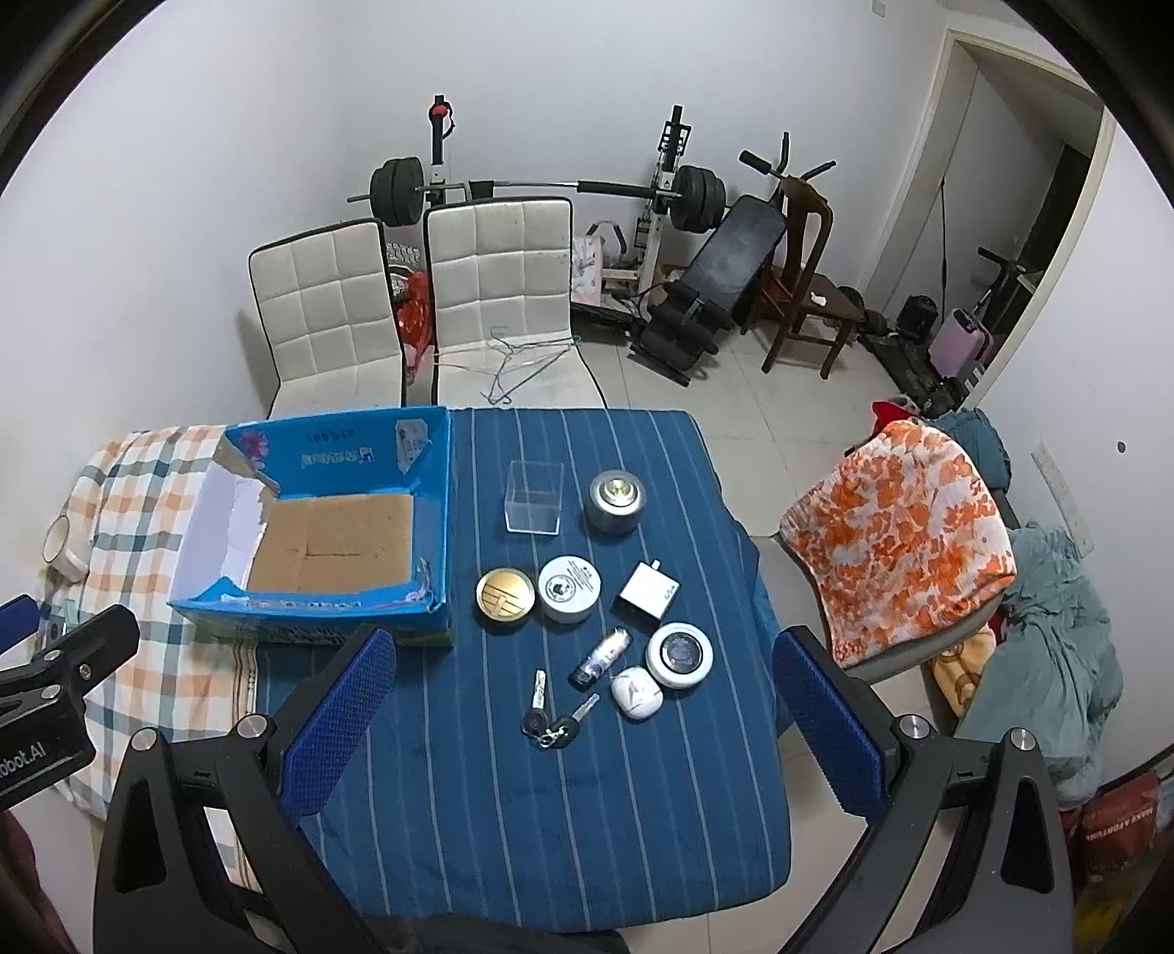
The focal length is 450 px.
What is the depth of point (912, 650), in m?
0.56
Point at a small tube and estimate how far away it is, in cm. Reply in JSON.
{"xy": [602, 654], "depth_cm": 45.9}
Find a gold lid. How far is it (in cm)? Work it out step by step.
Pixel: (503, 596)
Opposite edges: (475, 596), (536, 596)
Size in pixels = 536 - 475 = 61 px
Physical size ≈ 6.5 cm
Distance = focal length · physical size / size in pixels = 450 · 6.5 / 61 = 48.0 cm
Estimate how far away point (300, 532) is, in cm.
50.4
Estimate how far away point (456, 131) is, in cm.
143.4
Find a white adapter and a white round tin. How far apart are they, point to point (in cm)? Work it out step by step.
White adapter: pixel (648, 591), depth ≈ 48.9 cm
White round tin: pixel (569, 589), depth ≈ 47.3 cm
Difference in the image plane ≈ 8.7 cm
Depth difference = 48.9 - 47.3 = 1.6 cm
Total distance = √(difference in the image plane² + depth difference²) = √(8.7² + 1.6²) = 8.8 cm
